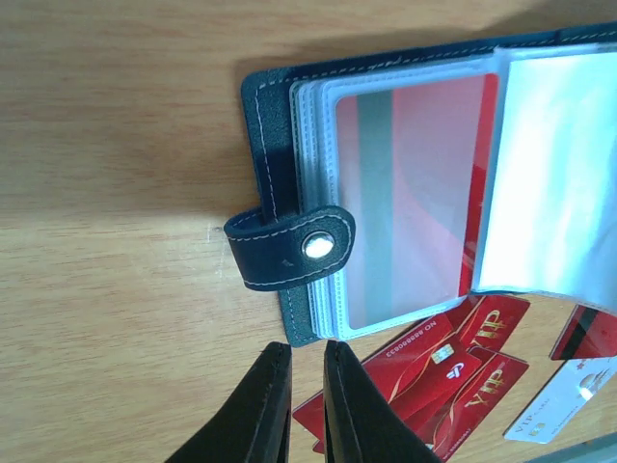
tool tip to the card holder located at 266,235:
4 cm.
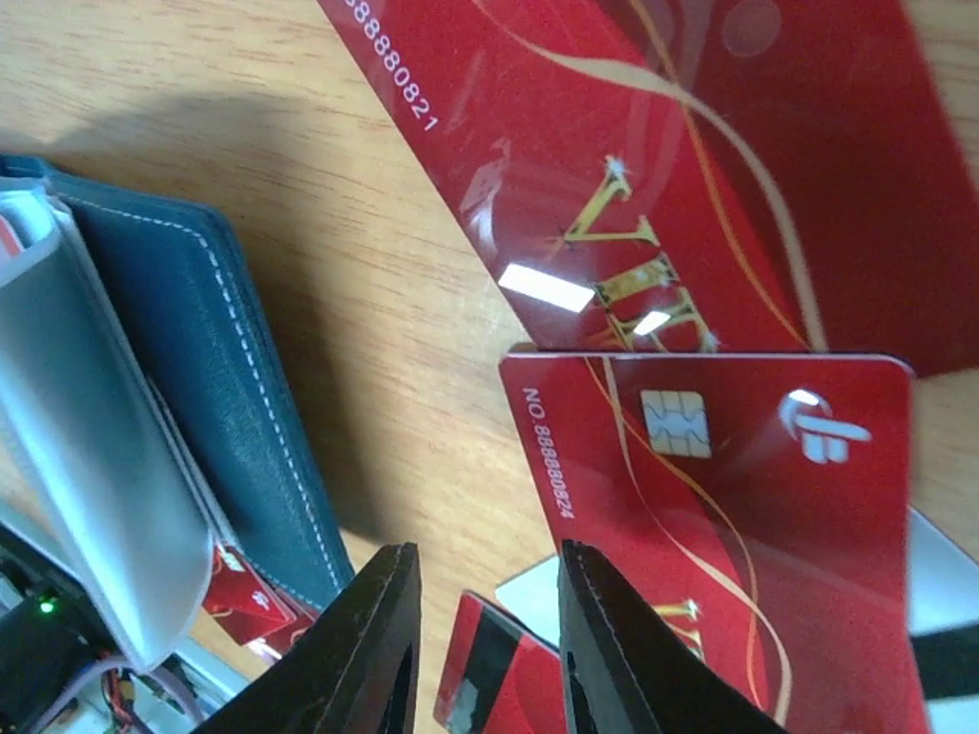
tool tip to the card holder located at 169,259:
7 cm.
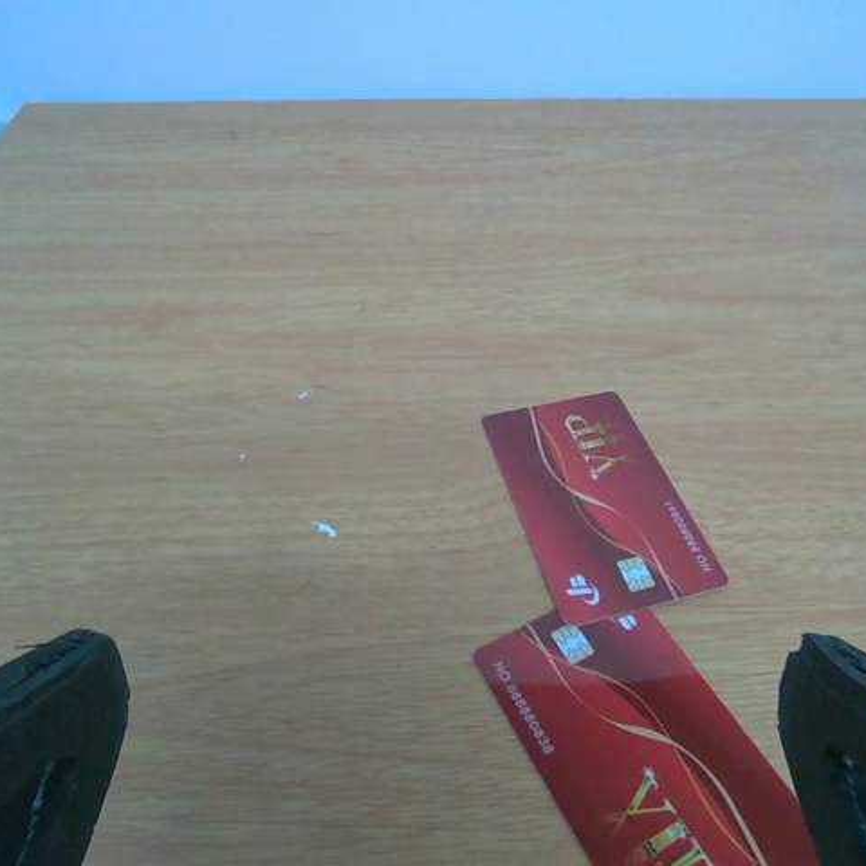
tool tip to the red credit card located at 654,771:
11 cm.
